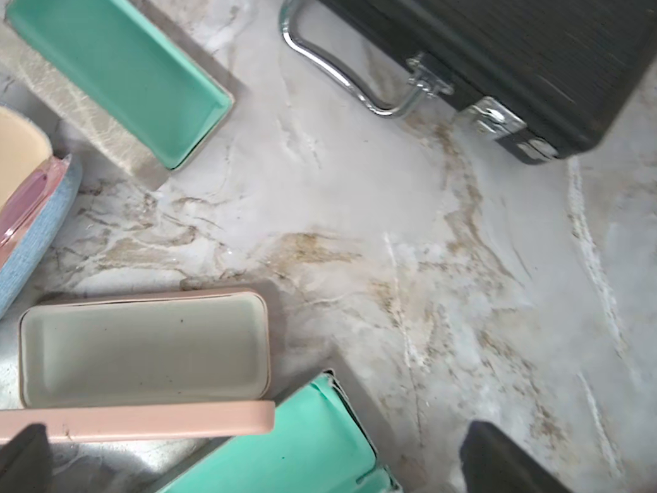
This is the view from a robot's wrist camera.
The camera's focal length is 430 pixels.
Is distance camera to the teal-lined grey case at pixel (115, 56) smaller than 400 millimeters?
Yes
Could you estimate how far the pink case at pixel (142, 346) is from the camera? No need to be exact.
~284 millimeters
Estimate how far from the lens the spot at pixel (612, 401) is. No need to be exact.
~338 millimeters
